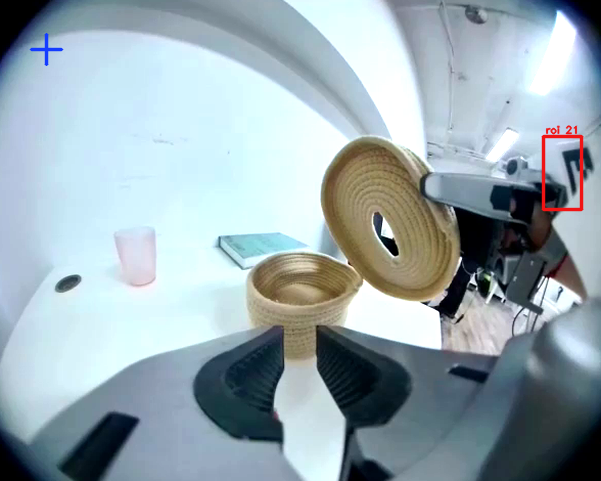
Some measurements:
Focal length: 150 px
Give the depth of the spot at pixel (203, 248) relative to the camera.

419 millimetres

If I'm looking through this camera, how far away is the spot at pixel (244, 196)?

476 millimetres

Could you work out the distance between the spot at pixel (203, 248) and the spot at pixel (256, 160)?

326 millimetres

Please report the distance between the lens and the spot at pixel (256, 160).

462 millimetres

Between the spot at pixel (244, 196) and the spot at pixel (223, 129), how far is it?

212 millimetres

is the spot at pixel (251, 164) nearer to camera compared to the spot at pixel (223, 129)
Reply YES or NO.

NO

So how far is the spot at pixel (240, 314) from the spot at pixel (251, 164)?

433 millimetres

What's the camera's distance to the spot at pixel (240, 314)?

228 millimetres

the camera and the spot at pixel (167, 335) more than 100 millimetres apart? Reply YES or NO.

YES

